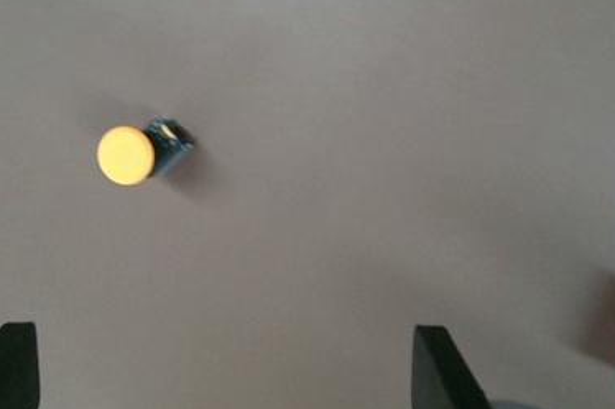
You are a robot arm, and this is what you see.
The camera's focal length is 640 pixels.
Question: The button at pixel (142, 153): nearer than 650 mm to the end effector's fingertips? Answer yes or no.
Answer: Yes

